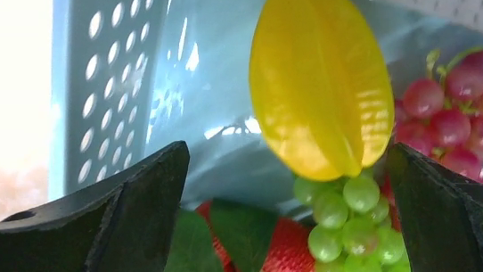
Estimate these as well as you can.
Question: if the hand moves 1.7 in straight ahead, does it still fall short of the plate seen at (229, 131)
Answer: I'd need a view that shows the plate, and this one doesn't.

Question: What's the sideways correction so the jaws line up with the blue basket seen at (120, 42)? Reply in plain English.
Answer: Just about 2.5 in to the left.

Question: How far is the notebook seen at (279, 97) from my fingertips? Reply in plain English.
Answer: I can't spot any notebook.

